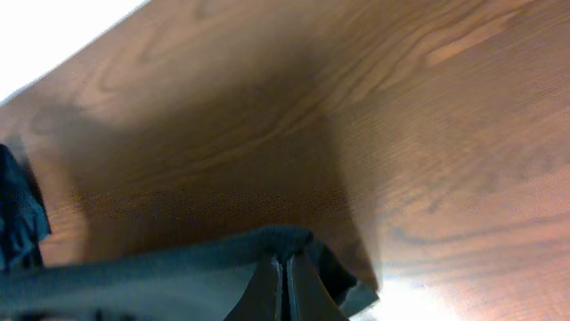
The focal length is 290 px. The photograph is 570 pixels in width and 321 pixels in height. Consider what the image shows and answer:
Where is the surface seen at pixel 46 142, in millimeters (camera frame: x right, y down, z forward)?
(-494, -36, 600)

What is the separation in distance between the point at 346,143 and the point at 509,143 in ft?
0.65

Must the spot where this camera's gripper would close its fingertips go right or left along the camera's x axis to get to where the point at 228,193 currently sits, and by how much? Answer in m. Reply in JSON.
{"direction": "left", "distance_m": 0.087}

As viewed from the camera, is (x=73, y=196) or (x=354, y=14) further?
(x=73, y=196)

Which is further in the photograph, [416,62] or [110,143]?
[110,143]

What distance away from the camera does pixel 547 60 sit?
0.34 meters

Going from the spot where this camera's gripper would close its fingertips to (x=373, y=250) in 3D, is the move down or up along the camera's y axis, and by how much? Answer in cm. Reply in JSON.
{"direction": "down", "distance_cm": 9.0}

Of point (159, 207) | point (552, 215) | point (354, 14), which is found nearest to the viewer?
point (552, 215)

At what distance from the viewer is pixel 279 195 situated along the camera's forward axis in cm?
44.1

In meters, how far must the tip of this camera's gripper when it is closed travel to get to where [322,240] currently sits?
0.34

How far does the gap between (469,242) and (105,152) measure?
2.026 ft

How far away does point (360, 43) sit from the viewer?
41.1 centimetres

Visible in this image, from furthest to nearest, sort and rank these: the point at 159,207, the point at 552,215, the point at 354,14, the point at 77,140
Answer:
1. the point at 77,140
2. the point at 159,207
3. the point at 354,14
4. the point at 552,215

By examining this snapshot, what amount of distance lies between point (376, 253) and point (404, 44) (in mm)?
289

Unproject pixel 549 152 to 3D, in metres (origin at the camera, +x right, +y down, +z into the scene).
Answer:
(0.318, -0.009, 0.340)

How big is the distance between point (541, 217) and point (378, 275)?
0.21 m

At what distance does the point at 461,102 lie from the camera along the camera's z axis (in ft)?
1.21

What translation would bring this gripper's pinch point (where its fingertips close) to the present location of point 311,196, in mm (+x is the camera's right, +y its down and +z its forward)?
(43, 20, 331)

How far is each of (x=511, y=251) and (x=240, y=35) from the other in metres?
0.48

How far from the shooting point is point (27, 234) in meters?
0.57

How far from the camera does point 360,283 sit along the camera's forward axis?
15.37 inches

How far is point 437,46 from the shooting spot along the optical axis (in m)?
0.38

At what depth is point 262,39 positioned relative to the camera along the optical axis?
18.00 inches

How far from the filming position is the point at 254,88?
0.46 m

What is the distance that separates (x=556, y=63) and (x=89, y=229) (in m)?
0.77

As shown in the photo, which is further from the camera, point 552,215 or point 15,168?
point 15,168

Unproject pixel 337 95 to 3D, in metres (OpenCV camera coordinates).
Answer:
(0.080, -0.092, 0.419)
